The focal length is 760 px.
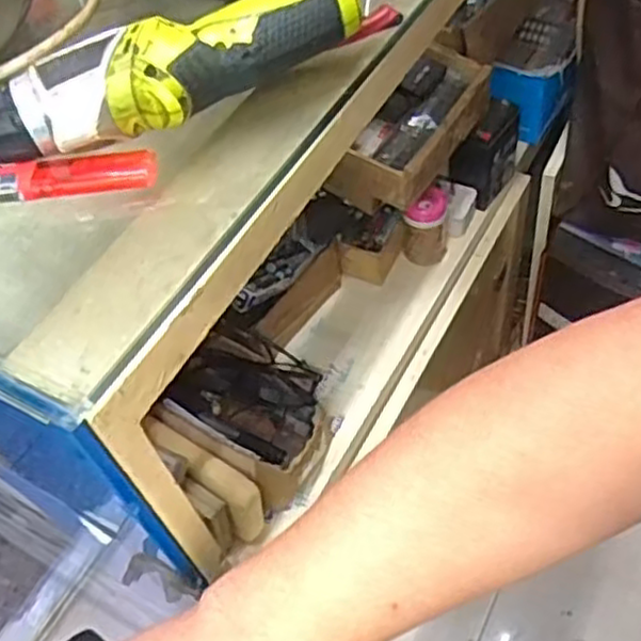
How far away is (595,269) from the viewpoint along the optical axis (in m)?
0.930

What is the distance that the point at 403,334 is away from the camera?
766 millimetres

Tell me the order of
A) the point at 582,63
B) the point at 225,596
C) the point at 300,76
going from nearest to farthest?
the point at 225,596 → the point at 300,76 → the point at 582,63

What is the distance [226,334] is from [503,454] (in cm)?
41.8

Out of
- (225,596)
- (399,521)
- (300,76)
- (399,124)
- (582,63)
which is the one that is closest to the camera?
(399,521)

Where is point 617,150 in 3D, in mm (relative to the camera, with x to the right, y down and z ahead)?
(337, -193, 838)

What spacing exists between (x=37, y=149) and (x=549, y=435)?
0.904ft

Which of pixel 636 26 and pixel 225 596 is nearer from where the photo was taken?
pixel 225 596

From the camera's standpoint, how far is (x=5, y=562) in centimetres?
137.0

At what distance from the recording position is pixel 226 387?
2.255 ft

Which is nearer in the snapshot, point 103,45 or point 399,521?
point 399,521

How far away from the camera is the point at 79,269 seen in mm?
470

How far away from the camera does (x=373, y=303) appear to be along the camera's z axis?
80.1 cm

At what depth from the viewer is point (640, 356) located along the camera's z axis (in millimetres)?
289

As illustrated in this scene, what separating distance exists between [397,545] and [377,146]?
0.479 meters

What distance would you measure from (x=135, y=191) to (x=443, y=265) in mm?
490

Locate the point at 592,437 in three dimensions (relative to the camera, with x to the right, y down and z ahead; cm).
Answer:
(10.5, 4.5, 29.1)

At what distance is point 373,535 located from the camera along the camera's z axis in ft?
1.065

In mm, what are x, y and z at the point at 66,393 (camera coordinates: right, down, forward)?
(-104, 30, 318)

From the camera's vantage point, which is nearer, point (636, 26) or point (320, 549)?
point (320, 549)

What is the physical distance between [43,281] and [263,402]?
244mm

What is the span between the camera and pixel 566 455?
0.295m
